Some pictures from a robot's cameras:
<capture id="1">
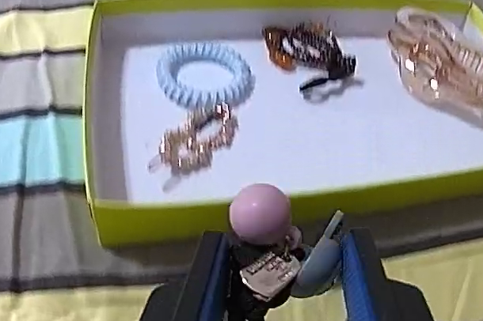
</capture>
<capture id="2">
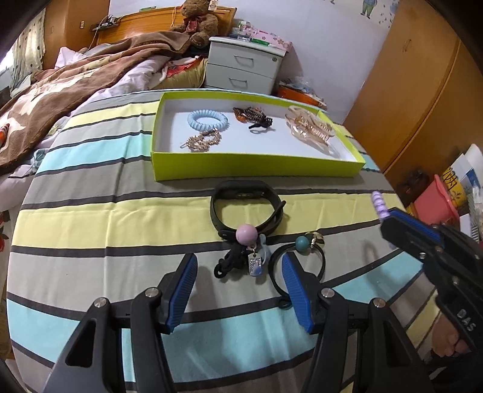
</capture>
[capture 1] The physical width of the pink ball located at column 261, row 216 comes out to 1.4 cm.
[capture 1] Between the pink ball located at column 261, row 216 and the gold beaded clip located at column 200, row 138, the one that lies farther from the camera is the gold beaded clip.
